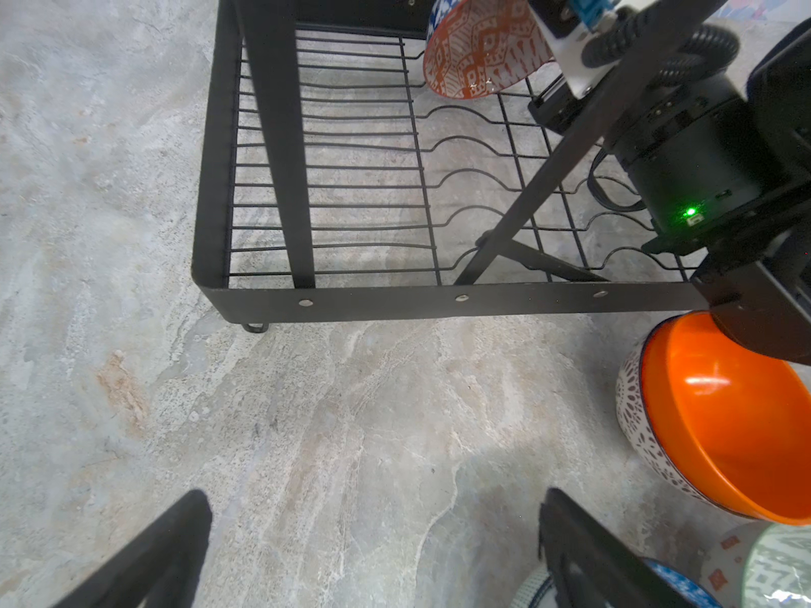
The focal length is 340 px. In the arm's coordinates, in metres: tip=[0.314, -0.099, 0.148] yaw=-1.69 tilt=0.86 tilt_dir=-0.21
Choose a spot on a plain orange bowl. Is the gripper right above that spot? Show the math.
Plain orange bowl: pixel (738, 422)
Where the gripper would land: (347, 482)
Error right in the picture: about 0.262 m
Error up in the picture: about 0.033 m
Picture right, in the arm's axes = (cos(yaw), sin(yaw)) = (cos(-1.69), sin(-1.69)) = (-0.119, -0.993)
Picture up, in the arm's axes = (-sin(yaw), cos(yaw)) = (0.993, -0.119)
Move = error right * picture right + error up * picture up = 0.262 * (-0.119, -0.993) + 0.033 * (0.993, -0.119) = (0.002, -0.264) m
New position = tip + move = (0.314, -0.099) + (0.002, -0.264) = (0.316, -0.363) m
Distance to move = sqrt(0.002^2 + (-0.264)^2) = 0.264 m
Lined up (within 0.02 m)? 0.264 >= 0.02, so no
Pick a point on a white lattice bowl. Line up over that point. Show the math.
White lattice bowl: pixel (634, 422)
Where the gripper would land: (347, 482)
Error right in the picture: about 0.176 m
Error up in the picture: about 0.032 m
Picture right, in the arm's axes = (cos(yaw), sin(yaw)) = (cos(-1.69), sin(-1.69)) = (-0.119, -0.993)
Picture up, in the arm's axes = (-sin(yaw), cos(yaw)) = (0.993, -0.119)
Move = error right * picture right + error up * picture up = 0.176 * (-0.119, -0.993) + 0.032 * (0.993, -0.119) = (0.011, -0.179) m
New position = tip + move = (0.314, -0.099) + (0.011, -0.179) = (0.325, -0.278) m
Distance to move = sqrt(0.011^2 + (-0.179)^2) = 0.179 m
Lined up to begin with (within 0.02 m)? 0.179 >= 0.02, so no
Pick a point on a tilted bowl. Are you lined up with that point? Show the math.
Tilted bowl: pixel (475, 48)
Where the gripper would land: (347, 482)
Error right in the picture: about 0.097 m
Error up in the picture: about 0.316 m
Picture right, in the arm's axes = (cos(yaw), sin(yaw)) = (cos(-1.69), sin(-1.69)) = (-0.119, -0.993)
Picture up, in the arm's axes = (-sin(yaw), cos(yaw)) = (0.993, -0.119)
Move = error right * picture right + error up * picture up = 0.097 * (-0.119, -0.993) + 0.316 * (0.993, -0.119) = (0.302, -0.134) m
New position = tip + move = (0.314, -0.099) + (0.302, -0.134) = (0.616, -0.233) m
Distance to move = sqrt(0.302^2 + (-0.134)^2) = 0.330 m
Lined up (within 0.02 m)? 0.330 >= 0.02, so no
